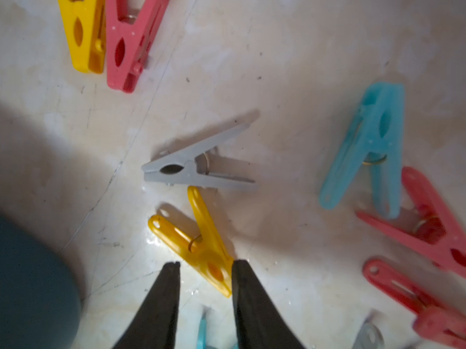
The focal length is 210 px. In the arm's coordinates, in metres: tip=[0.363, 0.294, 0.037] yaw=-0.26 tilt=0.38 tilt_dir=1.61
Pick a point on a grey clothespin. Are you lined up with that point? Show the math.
Grey clothespin: pixel (173, 169)
Going straight down, the gripper lands at: (216, 261)
Offset right in the picture ≈ -0.021 m
Offset up in the picture ≈ 0.045 m
Picture right, in the arm's axes = (cos(yaw), sin(yaw)) = (cos(-0.26), sin(-0.26)) = (0.966, -0.257)
Picture up, in the arm's axes = (-sin(yaw), cos(yaw)) = (0.257, 0.966)
Move = offset right × picture right + offset up × picture up = -0.021 × (0.966, -0.257) + 0.045 × (0.257, 0.966) = (-0.009, 0.049) m
New position = tip + move = (0.363, 0.294) + (-0.009, 0.049) = (0.354, 0.343) m
Distance to move = √((-0.009)² + 0.049²) = 0.050 m
Lined up (within 0.02 m)? 0.050 ≥ 0.02, so no
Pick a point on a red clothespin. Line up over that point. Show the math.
Red clothespin: pixel (131, 31)
Going straight down, the gripper lands at: (216, 261)
Offset right in the picture ≈ -0.038 m
Offset up in the picture ≈ 0.104 m
Picture right, in the arm's axes = (cos(yaw), sin(yaw)) = (cos(-0.26), sin(-0.26)) = (0.966, -0.257)
Picture up, in the arm's axes = (-sin(yaw), cos(yaw)) = (0.257, 0.966)
Move = offset right × picture right + offset up × picture up = -0.038 × (0.966, -0.257) + 0.104 × (0.257, 0.966) = (-0.010, 0.110) m
New position = tip + move = (0.363, 0.294) + (-0.010, 0.110) = (0.353, 0.404) m
Distance to move = √((-0.010)² + 0.110²) = 0.110 m
Already lined up (within 0.02 m)? 0.110 ≥ 0.02, so no
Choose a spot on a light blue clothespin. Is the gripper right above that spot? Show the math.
Light blue clothespin: pixel (373, 141)
Going straight down, the gripper lands at: (216, 261)
Offset right in the picture ≈ 0.067 m
Offset up in the picture ≈ 0.058 m
Picture right, in the arm's axes = (cos(yaw), sin(yaw)) = (cos(-0.26), sin(-0.26)) = (0.966, -0.257)
Picture up, in the arm's axes = (-sin(yaw), cos(yaw)) = (0.257, 0.966)
Move = offset right × picture right + offset up × picture up = 0.067 × (0.966, -0.257) + 0.058 × (0.257, 0.966) = (0.080, 0.039) m
New position = tip + move = (0.363, 0.294) + (0.080, 0.039) = (0.443, 0.333) m
Distance to move = √(0.080² + 0.039²) = 0.089 m
Lined up (within 0.02 m)? 0.089 ≥ 0.02, so no
